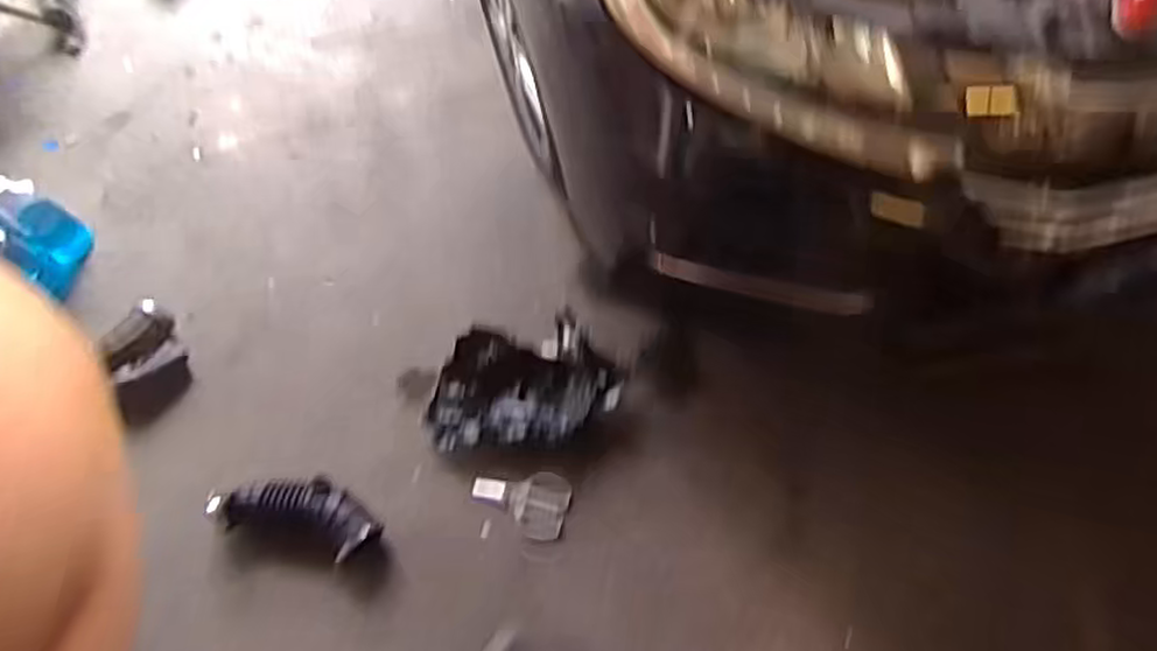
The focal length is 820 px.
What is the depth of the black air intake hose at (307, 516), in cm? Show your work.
Edges: (210, 493), (370, 543)
Real size ≈ 31.7 cm
Size in pixels = √((370 - 210)² + (543 - 493)²) = 168 px
Distance from the camera = focal length · real size / size in pixels = 820 · 31.7 / 168 = 154.7 cm
